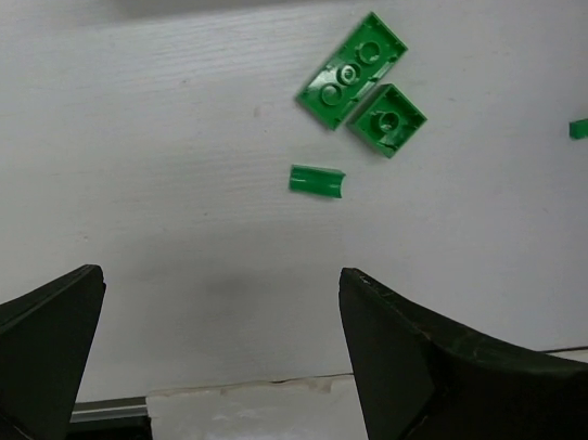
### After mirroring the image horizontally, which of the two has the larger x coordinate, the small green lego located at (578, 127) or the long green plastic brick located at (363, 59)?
the long green plastic brick

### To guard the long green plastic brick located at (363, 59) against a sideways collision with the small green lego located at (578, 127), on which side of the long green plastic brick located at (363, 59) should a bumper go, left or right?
right

